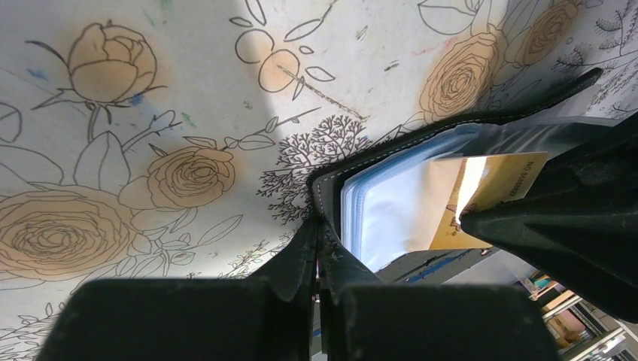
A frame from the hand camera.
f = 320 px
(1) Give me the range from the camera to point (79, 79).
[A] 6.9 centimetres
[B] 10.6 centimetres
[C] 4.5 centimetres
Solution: A
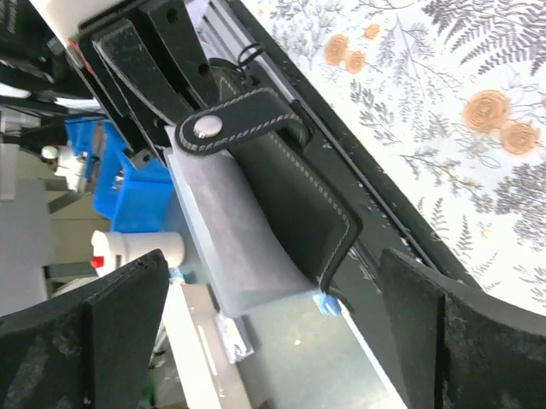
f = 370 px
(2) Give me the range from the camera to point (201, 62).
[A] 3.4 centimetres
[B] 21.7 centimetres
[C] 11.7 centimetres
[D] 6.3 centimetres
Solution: B
